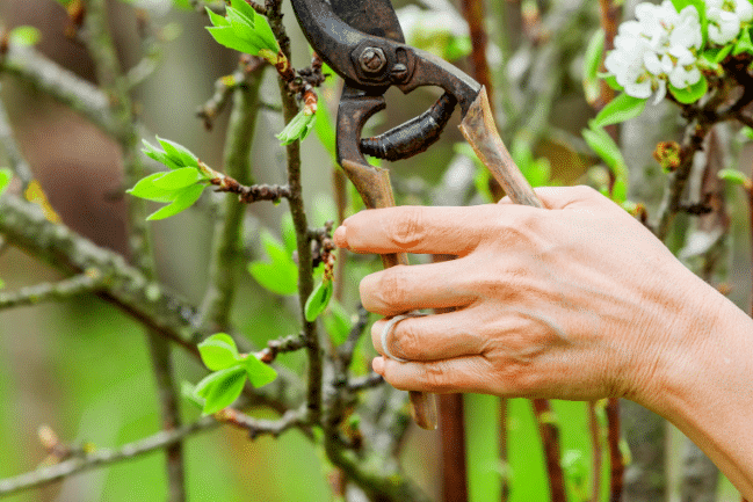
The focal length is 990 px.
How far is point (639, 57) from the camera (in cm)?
37.9
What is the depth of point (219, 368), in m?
0.366
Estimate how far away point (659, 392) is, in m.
0.341
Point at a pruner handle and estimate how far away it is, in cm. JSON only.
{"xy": [373, 201], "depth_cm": 36.2}
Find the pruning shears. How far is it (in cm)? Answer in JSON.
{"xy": [385, 66], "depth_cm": 36.6}
